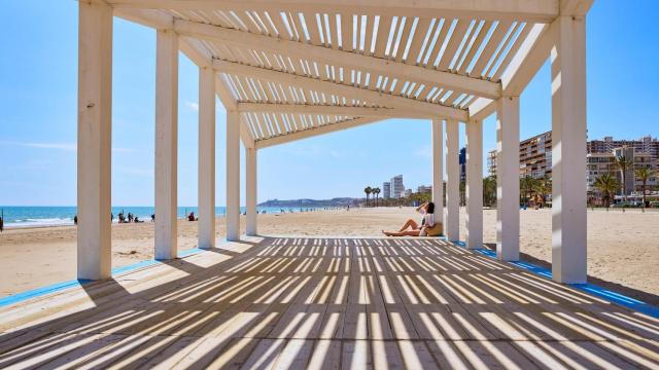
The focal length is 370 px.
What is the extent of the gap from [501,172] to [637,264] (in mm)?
2779

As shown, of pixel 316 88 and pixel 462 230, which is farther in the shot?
pixel 462 230

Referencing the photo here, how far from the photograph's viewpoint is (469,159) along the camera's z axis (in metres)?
7.80

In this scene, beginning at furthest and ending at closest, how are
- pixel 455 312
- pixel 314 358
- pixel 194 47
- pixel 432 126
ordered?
pixel 432 126
pixel 194 47
pixel 455 312
pixel 314 358

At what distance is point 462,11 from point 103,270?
5043mm

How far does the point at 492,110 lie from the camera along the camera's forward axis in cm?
709

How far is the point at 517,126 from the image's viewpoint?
19.9ft

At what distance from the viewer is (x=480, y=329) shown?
2.53 metres

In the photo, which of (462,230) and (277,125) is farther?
(462,230)

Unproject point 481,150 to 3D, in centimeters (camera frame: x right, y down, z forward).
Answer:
(322, -73, 778)

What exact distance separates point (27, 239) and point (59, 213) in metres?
65.5

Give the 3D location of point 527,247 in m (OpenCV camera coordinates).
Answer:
(4.65, 1.46, 8.61)

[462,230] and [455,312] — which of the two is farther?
[462,230]

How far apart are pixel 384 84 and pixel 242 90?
11.6 ft

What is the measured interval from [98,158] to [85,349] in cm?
270

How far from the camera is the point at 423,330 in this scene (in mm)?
2502

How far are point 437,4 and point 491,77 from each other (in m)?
2.69

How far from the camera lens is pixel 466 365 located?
6.32ft

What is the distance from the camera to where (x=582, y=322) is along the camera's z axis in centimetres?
272

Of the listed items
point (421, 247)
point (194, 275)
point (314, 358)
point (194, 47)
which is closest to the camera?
point (314, 358)

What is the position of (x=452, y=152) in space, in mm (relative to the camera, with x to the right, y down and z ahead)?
(3052, -805, 9094)

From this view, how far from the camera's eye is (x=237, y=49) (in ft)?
23.0

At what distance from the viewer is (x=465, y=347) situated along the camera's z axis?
218cm
